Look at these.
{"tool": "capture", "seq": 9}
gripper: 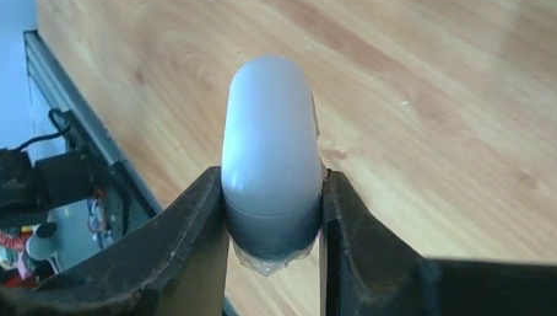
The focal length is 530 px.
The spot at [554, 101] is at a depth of 18.4 cm.
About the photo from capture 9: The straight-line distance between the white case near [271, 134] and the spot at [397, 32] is 13.3 cm.
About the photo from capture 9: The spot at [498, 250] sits 22.0 cm from the camera.
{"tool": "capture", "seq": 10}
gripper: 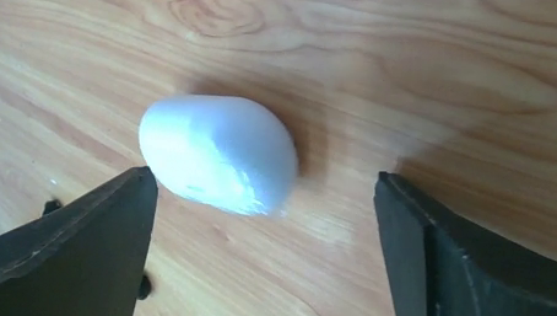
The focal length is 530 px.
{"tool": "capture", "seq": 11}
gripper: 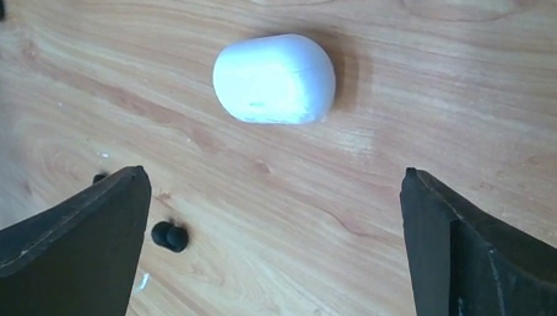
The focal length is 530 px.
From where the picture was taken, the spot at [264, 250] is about 30.9 cm away.
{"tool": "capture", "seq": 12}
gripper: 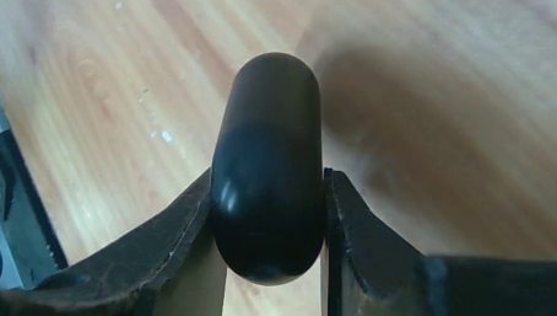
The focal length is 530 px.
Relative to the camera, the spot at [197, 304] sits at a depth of 9.6 cm.
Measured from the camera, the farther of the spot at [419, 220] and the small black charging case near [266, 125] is the spot at [419, 220].
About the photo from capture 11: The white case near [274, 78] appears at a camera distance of 22.2 cm.
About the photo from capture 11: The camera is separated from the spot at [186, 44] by 29.9 cm.
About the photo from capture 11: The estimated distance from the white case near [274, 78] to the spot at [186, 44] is 9.7 cm.
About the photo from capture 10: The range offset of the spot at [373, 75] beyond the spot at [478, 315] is 6.4 cm.
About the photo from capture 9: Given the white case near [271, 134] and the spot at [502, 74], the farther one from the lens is the spot at [502, 74].
